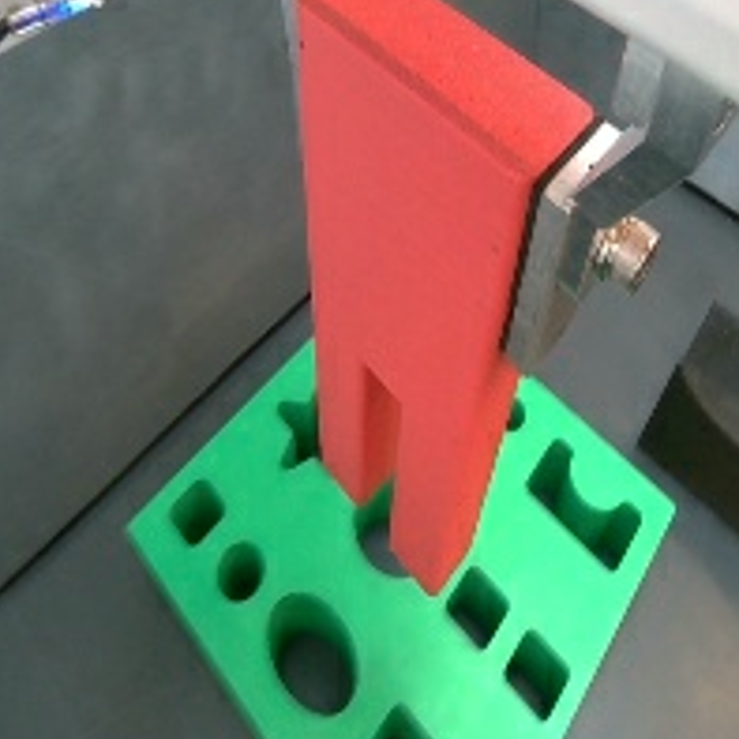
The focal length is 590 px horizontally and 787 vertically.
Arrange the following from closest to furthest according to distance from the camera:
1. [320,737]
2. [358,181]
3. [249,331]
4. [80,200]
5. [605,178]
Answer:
[605,178] < [358,181] < [320,737] < [80,200] < [249,331]

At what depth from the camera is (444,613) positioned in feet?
1.053

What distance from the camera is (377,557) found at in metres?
0.389

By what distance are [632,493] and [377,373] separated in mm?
244

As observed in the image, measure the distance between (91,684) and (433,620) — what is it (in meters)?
0.204

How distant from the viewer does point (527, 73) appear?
0.384 feet

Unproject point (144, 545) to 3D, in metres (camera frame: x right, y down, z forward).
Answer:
(-0.127, 0.075, 0.338)

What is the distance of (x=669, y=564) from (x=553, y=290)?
0.332 meters

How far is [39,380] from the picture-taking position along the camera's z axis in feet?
1.211

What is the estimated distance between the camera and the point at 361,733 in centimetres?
29.3

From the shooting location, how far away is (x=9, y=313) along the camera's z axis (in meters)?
0.352

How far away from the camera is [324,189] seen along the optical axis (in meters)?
0.151

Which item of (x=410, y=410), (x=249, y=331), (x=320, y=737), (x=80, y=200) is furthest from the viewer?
(x=249, y=331)

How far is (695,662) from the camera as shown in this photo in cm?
35.6

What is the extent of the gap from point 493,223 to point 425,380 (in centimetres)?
5.0

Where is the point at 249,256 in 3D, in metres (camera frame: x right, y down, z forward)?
(-0.094, -0.066, 0.462)

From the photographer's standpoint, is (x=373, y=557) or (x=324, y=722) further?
(x=373, y=557)

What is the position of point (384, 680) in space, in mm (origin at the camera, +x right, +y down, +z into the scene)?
(8, 120, 305)

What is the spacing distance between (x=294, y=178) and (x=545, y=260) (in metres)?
0.395

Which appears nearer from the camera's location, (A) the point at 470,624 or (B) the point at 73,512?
(A) the point at 470,624

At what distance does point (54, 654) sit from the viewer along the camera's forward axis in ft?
1.182

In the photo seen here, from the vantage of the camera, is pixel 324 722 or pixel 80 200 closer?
pixel 324 722

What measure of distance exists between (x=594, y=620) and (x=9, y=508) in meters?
0.349
